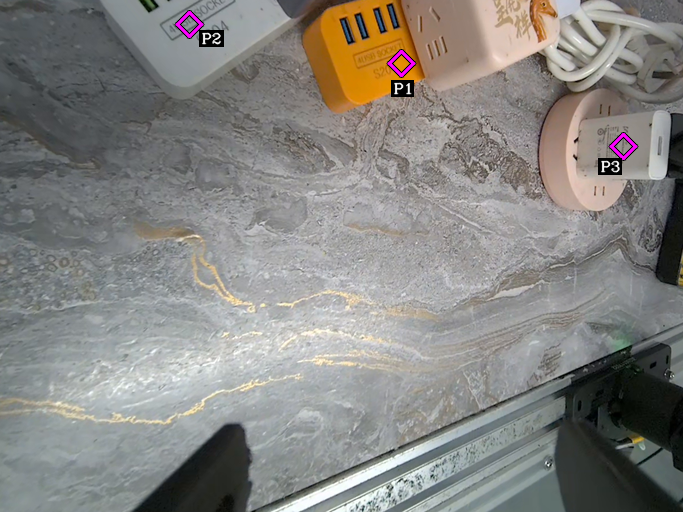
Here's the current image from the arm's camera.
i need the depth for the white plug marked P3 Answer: about 258 millimeters
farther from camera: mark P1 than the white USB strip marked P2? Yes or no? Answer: yes
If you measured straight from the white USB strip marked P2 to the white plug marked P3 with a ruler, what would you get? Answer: about 295 millimeters
